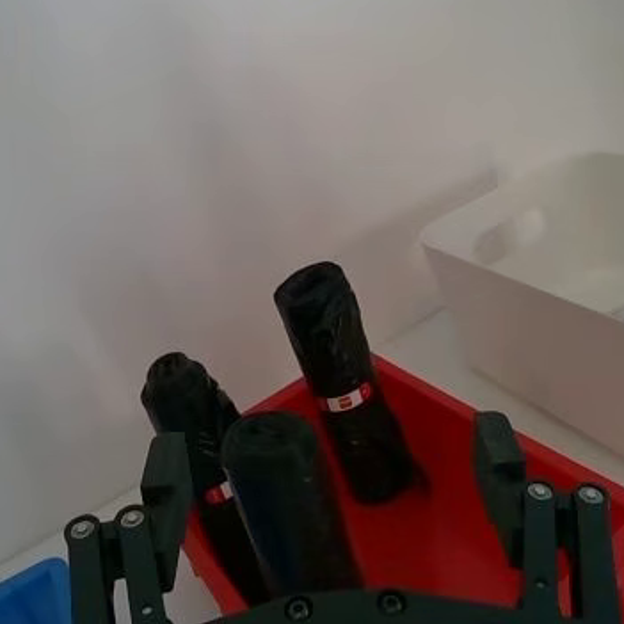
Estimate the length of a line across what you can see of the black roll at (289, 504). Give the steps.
Actual size ~ 3.9 cm
Opposite edges: (243, 519), (333, 491)
Size in the image = sqrt((333 - 243)**2 + (519 - 491)**2) = 94 px
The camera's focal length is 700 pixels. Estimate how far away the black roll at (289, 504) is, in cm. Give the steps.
Depth = focal length * actual size / size in the image = 700 * 3.9 / 94 = 29.0 cm
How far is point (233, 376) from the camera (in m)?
0.57
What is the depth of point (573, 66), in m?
0.70
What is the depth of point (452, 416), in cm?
41.8
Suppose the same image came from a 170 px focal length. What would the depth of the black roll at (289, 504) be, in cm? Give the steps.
Depth = focal length * actual size / size in the image = 170 * 3.9 / 94 = 7.1 cm
